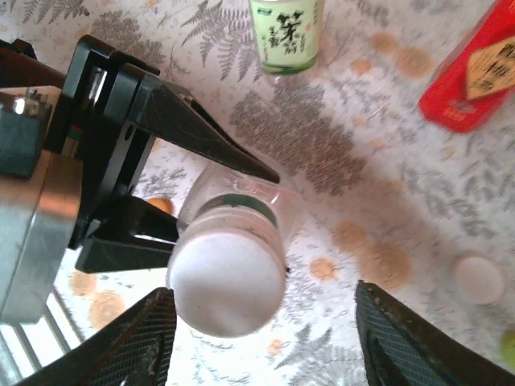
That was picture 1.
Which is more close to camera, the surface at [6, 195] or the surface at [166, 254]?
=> The surface at [6, 195].
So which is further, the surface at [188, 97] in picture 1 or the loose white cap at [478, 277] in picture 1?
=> The loose white cap at [478, 277] in picture 1.
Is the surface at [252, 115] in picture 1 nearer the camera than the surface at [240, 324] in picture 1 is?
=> Nope.
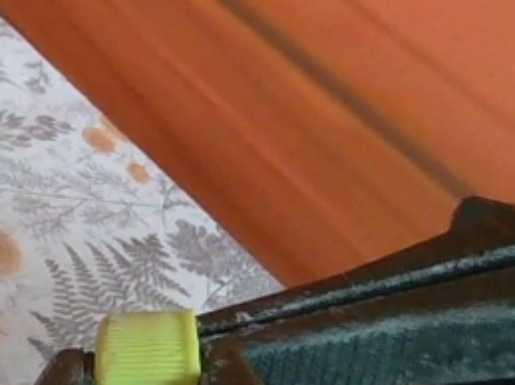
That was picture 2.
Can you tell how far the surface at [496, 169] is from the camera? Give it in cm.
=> 56.3 cm.
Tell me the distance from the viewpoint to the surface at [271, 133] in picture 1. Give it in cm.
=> 33.1 cm.
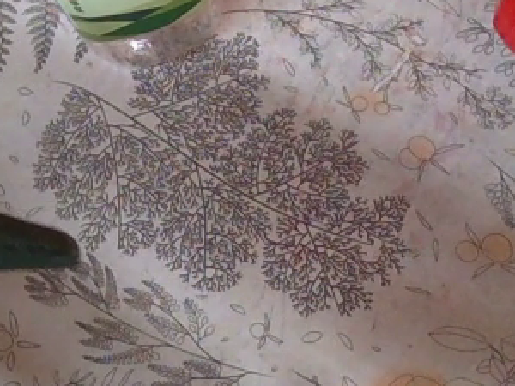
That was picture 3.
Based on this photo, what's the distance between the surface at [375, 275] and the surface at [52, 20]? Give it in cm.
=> 17.8 cm.
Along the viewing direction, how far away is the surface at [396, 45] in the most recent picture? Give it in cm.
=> 27.4 cm.
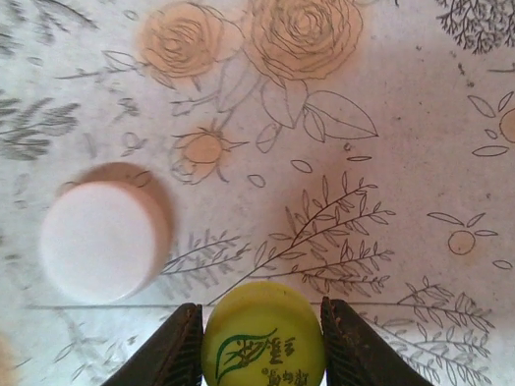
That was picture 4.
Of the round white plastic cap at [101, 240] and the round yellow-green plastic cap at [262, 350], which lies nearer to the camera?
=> The round yellow-green plastic cap.
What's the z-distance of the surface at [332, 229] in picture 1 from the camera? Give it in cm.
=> 29.9 cm.
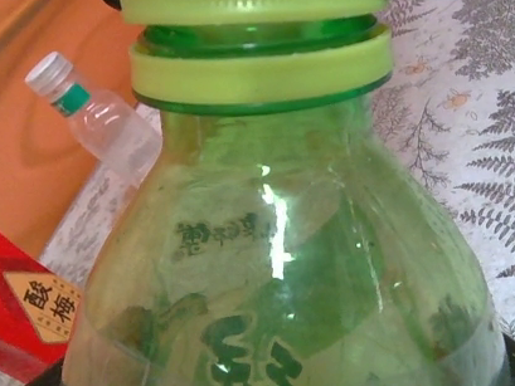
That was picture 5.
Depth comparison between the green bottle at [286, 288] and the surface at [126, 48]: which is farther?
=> The surface at [126, 48].
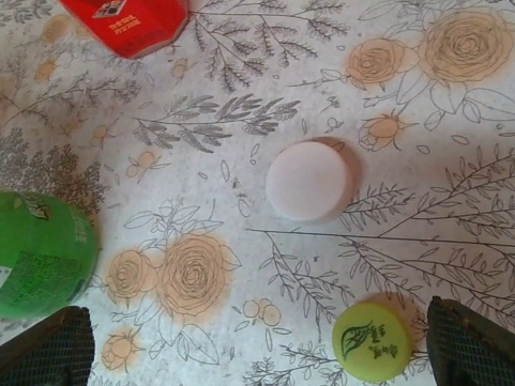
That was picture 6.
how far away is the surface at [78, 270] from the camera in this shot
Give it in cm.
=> 22.4 cm.
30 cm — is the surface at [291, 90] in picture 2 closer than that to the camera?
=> Nope.
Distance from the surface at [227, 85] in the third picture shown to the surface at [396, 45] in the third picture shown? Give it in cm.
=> 7.1 cm.
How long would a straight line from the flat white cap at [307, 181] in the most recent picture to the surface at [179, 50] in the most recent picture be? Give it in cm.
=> 13.4 cm.
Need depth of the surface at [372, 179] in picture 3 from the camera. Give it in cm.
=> 25.8 cm.
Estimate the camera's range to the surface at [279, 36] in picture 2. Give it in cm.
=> 60.0 cm.
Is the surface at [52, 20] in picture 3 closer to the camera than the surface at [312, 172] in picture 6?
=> Nope.
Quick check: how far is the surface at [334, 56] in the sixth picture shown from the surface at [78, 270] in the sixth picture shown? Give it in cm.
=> 17.9 cm.
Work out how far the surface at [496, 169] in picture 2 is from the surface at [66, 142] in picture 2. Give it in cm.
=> 30.0 cm.
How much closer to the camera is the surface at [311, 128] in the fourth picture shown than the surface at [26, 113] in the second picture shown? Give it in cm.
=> 41.9 cm.
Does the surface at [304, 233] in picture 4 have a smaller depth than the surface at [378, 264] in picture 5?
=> Nope.
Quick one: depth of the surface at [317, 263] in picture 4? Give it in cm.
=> 12.6 cm.
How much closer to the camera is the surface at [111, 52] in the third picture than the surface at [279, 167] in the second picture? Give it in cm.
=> 33.4 cm.
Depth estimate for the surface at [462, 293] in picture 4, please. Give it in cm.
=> 12.3 cm.
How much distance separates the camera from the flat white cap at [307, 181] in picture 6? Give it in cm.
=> 19.3 cm.
